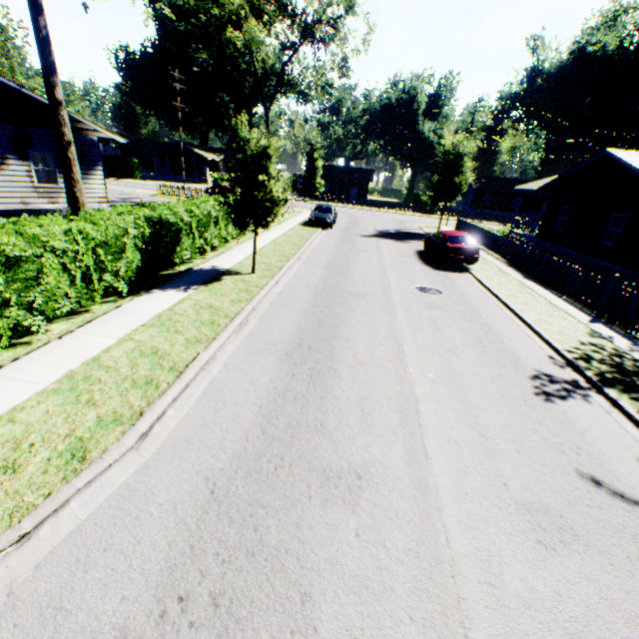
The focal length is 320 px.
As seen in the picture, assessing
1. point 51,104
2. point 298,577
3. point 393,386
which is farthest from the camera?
point 51,104

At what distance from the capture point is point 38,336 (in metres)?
7.05

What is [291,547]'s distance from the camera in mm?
3607

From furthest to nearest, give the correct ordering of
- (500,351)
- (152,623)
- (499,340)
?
1. (499,340)
2. (500,351)
3. (152,623)

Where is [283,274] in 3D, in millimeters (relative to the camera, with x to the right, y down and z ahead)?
(-1493, -1861, 13086)

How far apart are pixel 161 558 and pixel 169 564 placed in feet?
0.38

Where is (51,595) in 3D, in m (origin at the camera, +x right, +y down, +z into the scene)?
(-2.52, 2.60, 3.01)

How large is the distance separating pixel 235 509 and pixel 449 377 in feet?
17.2

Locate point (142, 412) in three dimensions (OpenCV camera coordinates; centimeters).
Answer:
(-285, 150, 514)

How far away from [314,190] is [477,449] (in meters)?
47.4

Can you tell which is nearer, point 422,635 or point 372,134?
point 422,635

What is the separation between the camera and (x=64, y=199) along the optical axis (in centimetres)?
1645

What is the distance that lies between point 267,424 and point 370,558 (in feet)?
8.02

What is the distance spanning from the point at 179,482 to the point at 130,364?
3065 mm

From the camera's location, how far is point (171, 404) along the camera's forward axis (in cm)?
554

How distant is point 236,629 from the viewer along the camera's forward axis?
2.92 m

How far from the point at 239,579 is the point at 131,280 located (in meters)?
8.88

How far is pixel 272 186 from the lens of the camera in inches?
435

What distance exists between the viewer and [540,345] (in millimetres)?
9281

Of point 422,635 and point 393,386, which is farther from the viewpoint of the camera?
point 393,386

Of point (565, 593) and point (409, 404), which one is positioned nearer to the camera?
point (565, 593)

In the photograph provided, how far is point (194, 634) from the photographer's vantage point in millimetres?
2859

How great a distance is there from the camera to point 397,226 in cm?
3161
